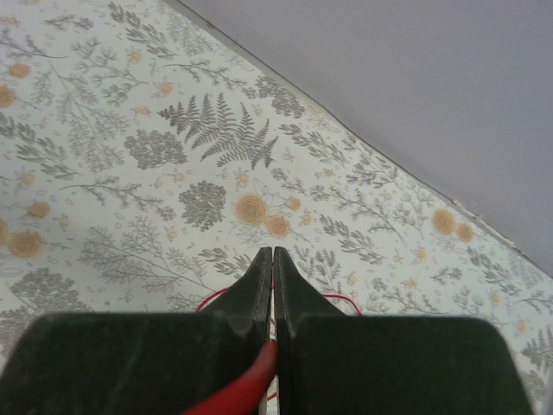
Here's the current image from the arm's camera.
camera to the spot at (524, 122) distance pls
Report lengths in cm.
Measured from the camera, the spot at (524, 122) is 36 centimetres away.
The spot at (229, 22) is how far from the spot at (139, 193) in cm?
The spot at (139, 193) and the spot at (229, 22) sit about 28 centimetres from each other.
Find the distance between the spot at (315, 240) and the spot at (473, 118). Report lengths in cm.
The real-world distance between the spot at (315, 240) and the spot at (473, 118) is approximately 24 centimetres.
